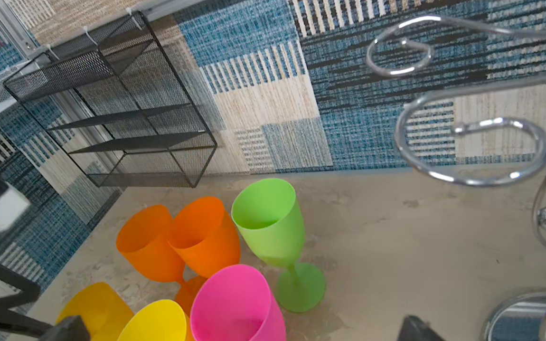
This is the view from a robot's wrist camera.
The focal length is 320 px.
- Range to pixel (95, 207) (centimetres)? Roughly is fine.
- Estimated at 88 centimetres.
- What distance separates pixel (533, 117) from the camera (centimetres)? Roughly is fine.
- 51 centimetres, roughly.
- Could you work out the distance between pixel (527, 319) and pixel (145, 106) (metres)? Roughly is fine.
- 0.72 metres
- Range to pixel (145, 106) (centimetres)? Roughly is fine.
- Around 72 centimetres.
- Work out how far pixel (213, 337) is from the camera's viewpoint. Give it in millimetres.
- 330 millimetres.
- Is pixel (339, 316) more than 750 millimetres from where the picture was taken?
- Nope.
